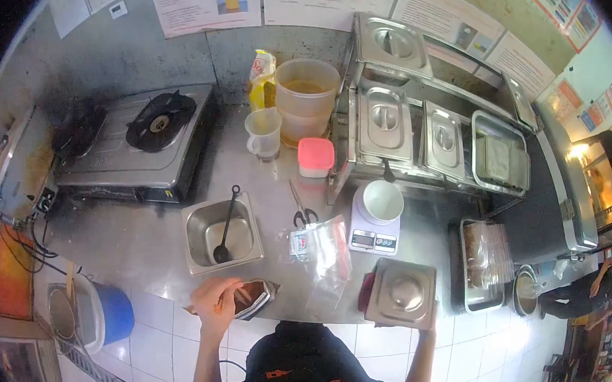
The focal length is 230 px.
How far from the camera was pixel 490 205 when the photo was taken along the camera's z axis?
22.01 inches

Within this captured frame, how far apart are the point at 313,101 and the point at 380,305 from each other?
0.558 meters

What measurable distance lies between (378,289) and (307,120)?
482mm

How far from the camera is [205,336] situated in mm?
283

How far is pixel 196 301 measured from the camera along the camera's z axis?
0.288 metres

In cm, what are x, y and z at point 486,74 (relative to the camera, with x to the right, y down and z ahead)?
(51.7, -36.3, 44.1)

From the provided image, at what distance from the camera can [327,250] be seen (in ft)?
1.818

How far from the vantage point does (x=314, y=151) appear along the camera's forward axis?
23.62 inches

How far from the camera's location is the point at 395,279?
0.500m

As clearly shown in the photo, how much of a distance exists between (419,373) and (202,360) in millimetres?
461

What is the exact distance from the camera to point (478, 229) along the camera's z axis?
554mm

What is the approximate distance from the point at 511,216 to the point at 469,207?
17.5 cm

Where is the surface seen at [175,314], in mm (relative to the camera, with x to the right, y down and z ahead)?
(-803, 721, 1059)

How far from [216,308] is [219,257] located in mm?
255

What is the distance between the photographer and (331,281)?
1.742 ft

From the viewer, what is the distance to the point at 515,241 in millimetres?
498

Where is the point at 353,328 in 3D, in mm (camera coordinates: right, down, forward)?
(280, 819, 1157)
